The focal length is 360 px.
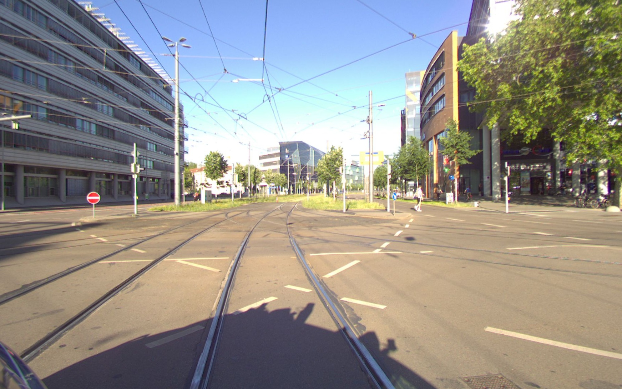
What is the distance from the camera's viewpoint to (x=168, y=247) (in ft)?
34.2

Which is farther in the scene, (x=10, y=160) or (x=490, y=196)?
(x=490, y=196)

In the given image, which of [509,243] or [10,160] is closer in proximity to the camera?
[509,243]

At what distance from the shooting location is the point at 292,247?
10391 millimetres

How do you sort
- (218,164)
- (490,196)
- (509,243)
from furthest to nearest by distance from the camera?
(490,196)
(218,164)
(509,243)

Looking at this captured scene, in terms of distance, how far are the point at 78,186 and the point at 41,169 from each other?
7417mm

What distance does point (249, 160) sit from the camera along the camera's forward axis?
59774mm

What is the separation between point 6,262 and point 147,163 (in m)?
60.1

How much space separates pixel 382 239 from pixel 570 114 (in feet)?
71.9

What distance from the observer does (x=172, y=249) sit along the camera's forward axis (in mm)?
10055

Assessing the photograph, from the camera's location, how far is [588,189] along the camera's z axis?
172 ft

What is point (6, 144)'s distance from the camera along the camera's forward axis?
3251 cm

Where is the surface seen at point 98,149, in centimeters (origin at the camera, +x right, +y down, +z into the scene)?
(-2878, -592, 4698)

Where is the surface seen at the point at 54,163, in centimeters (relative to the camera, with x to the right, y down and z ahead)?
(-2853, -337, 3840)

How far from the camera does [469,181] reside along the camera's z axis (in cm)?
5369

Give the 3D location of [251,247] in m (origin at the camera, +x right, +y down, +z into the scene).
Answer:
(-1.76, 1.51, 10.42)

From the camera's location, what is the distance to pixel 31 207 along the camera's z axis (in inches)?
1410

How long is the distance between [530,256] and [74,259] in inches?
436

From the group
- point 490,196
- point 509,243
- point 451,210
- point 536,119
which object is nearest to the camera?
point 509,243

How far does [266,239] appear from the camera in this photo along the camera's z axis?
12322 mm

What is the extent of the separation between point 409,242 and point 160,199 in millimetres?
67932

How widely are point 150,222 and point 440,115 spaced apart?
1930 inches

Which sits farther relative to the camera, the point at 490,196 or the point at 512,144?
the point at 490,196
